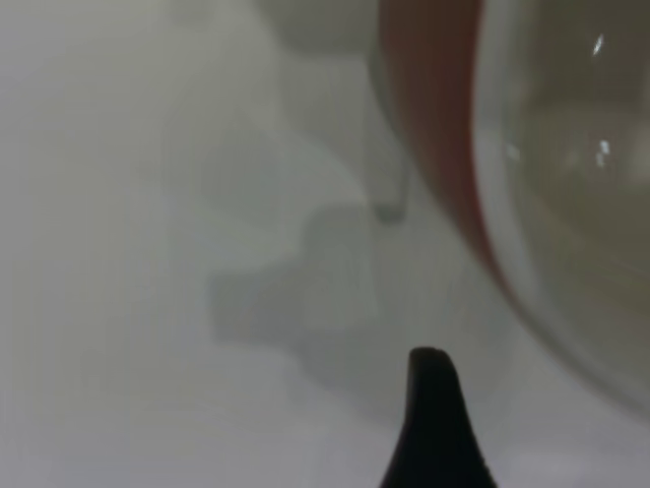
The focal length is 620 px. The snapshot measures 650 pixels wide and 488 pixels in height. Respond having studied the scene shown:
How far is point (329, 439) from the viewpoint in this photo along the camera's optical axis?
20.8 cm

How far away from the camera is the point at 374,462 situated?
89 millimetres

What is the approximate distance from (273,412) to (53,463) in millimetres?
82

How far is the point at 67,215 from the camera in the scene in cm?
17.9

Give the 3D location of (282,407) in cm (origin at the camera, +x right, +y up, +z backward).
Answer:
(-1.6, -5.1, -20.4)

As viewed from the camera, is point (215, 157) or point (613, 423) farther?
point (613, 423)

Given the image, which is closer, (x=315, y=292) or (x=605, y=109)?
(x=605, y=109)

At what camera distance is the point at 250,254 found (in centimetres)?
18.1

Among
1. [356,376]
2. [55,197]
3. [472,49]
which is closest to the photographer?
[472,49]

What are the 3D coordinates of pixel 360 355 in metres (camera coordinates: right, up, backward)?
(0.009, -0.032, -0.194)

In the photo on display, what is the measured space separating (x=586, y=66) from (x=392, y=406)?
10.2 cm

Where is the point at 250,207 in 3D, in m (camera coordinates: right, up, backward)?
(-0.023, 0.012, -0.175)

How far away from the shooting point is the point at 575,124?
0.161 metres

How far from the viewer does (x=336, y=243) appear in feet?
0.585

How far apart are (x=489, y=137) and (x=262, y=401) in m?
0.109

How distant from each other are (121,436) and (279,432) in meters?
0.054

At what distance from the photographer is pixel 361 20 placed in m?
0.153

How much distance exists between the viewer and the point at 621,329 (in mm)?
185

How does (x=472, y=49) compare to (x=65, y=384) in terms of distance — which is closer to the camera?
(x=472, y=49)

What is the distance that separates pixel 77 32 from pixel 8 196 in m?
0.052

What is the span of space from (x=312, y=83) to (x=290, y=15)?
1.7 cm

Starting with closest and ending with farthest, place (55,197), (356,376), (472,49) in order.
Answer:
(472,49), (55,197), (356,376)

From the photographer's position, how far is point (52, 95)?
0.541ft
